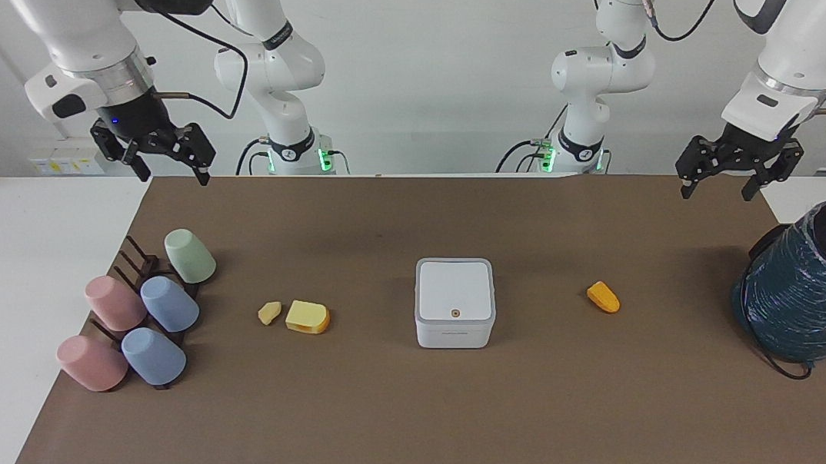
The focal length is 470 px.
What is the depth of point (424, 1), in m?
1.495
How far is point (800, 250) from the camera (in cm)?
83.7
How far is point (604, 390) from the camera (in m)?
0.909
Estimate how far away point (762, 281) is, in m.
0.926
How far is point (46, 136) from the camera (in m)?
1.812
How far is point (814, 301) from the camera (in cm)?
83.0
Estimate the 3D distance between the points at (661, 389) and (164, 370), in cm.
92.9
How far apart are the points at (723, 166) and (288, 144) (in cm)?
103.0
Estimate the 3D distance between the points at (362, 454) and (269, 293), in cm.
40.8
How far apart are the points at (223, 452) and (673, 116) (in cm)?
191.0
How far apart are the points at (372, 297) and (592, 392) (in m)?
0.487
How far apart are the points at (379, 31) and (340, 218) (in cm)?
77.3
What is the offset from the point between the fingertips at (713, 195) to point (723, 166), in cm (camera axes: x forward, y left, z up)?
-7.1, 2.7, 2.9
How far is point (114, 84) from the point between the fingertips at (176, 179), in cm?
19.9
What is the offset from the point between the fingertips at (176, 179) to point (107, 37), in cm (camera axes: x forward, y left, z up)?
-20.9, -4.3, 11.5
